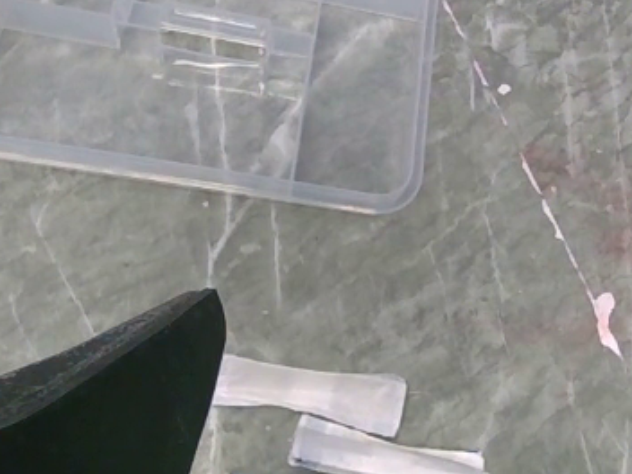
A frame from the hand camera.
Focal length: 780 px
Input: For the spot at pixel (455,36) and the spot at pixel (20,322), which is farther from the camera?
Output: the spot at pixel (455,36)
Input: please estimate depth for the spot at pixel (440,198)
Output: 381 mm
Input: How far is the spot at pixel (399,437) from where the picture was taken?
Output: 343 mm
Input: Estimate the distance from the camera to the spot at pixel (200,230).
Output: 368 mm
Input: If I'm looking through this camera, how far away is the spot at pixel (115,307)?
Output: 355 mm
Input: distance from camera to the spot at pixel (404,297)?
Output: 364 mm
